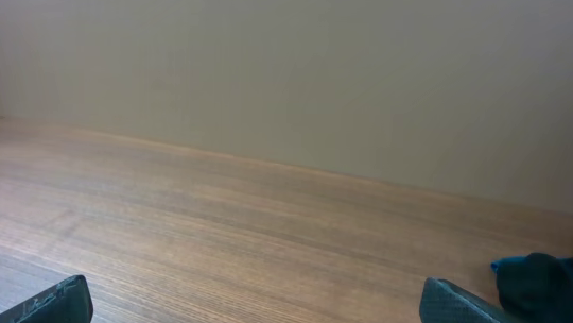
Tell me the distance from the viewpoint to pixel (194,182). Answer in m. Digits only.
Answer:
0.562
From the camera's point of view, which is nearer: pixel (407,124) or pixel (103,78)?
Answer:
pixel (407,124)
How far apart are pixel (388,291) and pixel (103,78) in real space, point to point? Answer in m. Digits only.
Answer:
0.666
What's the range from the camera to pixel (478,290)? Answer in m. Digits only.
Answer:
0.382
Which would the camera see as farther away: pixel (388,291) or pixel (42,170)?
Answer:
pixel (42,170)
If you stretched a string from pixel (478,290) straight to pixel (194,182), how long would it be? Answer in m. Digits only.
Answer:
0.416
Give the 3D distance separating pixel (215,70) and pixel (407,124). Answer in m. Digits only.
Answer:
0.341
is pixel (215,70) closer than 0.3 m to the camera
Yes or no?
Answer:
No
